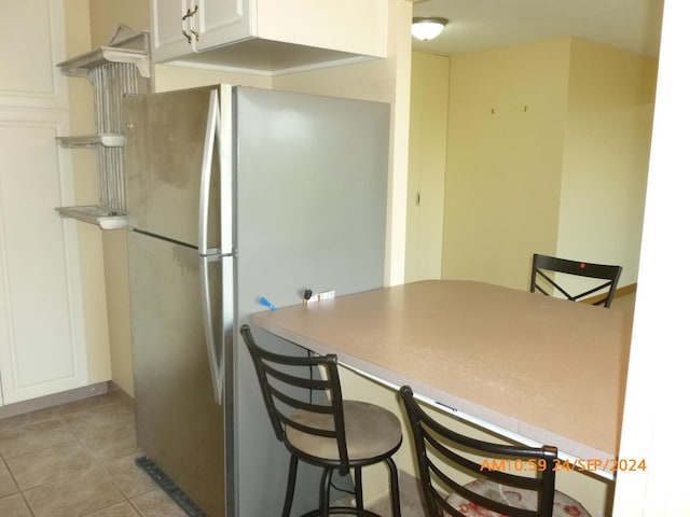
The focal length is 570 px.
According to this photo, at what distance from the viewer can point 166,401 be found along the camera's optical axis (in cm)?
233

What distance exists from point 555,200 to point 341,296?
321cm

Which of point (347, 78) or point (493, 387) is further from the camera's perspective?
point (347, 78)

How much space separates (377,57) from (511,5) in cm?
183

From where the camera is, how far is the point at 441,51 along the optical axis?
16.4 feet

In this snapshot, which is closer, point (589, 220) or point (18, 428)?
point (18, 428)

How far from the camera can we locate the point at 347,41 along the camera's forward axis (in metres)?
2.06

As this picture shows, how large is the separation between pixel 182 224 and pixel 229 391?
1.99 ft

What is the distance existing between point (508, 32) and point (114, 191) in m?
3.09

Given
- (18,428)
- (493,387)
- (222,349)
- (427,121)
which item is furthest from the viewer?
(427,121)

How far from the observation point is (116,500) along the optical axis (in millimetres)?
2361

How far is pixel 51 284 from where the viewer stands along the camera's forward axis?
3135mm

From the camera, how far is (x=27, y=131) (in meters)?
2.95

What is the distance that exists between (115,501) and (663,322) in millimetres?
2277

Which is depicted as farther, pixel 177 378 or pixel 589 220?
pixel 589 220

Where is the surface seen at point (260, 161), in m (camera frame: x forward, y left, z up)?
(1.84, 0.27, 0.31)

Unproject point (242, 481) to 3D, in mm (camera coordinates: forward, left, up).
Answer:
(1979, 358, -777)

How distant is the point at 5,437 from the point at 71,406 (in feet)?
1.31

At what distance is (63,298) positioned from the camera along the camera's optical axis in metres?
3.19

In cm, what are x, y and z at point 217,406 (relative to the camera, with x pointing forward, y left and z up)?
(199, 45, -52)

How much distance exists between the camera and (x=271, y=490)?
2.05 metres

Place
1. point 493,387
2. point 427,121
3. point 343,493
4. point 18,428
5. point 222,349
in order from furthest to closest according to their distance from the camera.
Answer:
point 427,121, point 18,428, point 343,493, point 222,349, point 493,387

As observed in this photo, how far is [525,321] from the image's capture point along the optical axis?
71.9 inches
